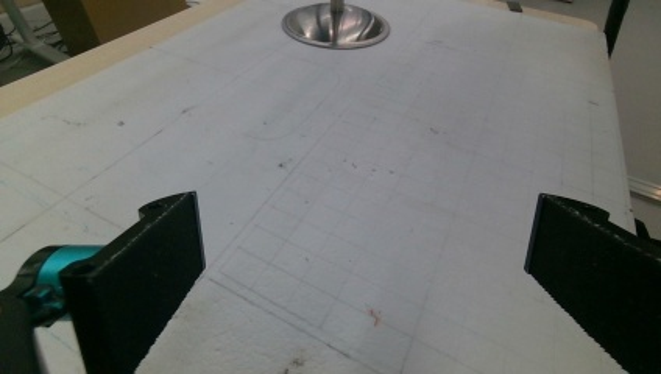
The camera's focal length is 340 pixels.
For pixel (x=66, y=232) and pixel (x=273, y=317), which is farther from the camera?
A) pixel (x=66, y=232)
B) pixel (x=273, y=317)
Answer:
A
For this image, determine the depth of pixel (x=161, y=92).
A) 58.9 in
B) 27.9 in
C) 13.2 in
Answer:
C
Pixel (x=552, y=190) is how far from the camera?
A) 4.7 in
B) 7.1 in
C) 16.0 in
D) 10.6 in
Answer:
D
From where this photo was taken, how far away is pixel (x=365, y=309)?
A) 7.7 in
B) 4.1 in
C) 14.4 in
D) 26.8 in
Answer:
A
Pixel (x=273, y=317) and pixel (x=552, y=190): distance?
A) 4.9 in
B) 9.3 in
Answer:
B
